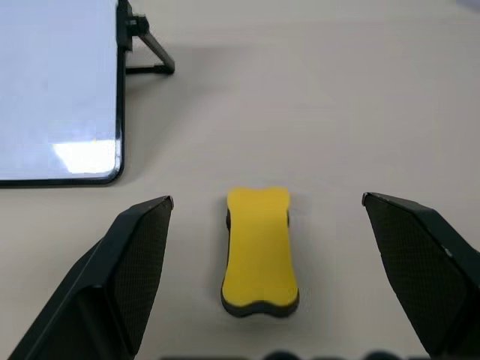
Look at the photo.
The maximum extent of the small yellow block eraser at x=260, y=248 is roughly 0.07 metres.
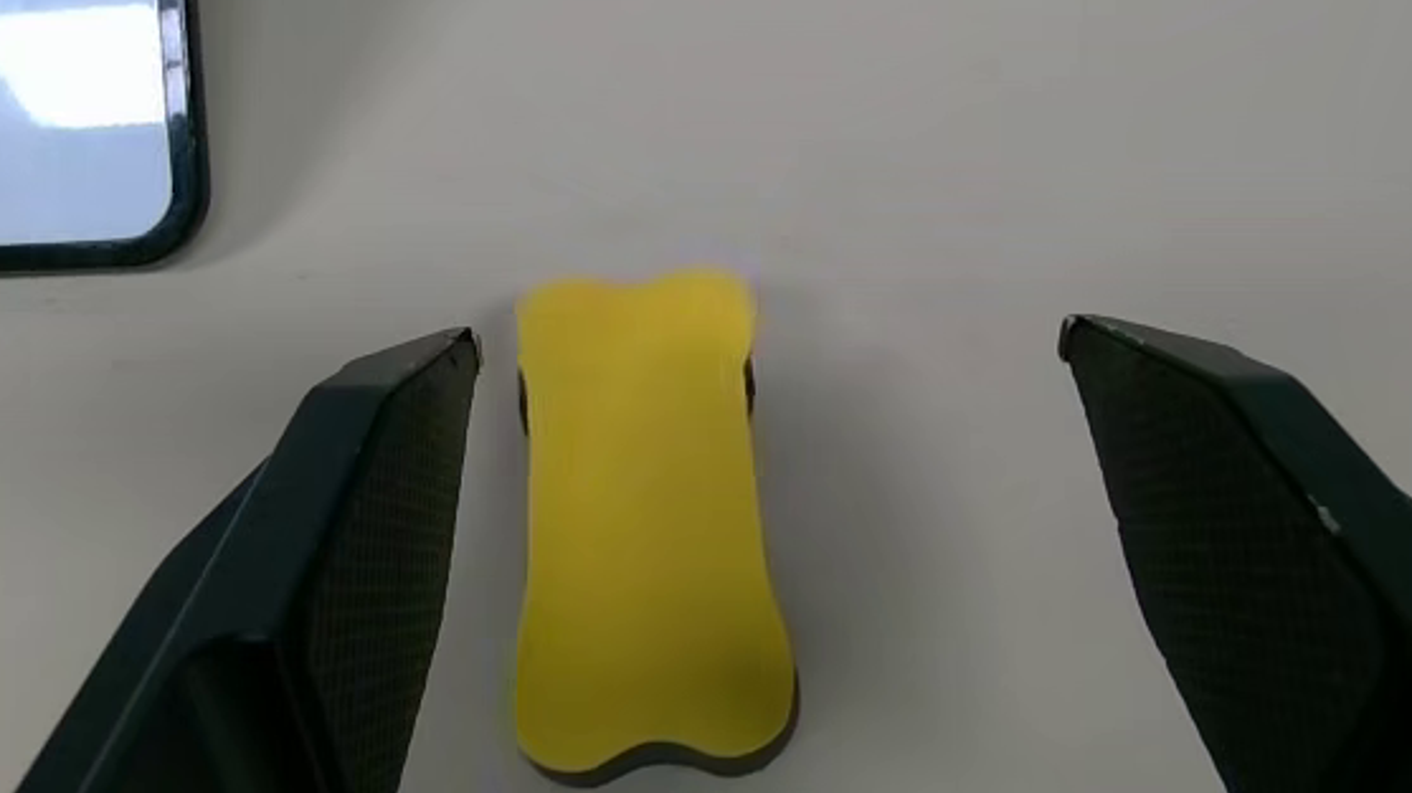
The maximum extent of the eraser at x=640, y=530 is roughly 0.06 metres.
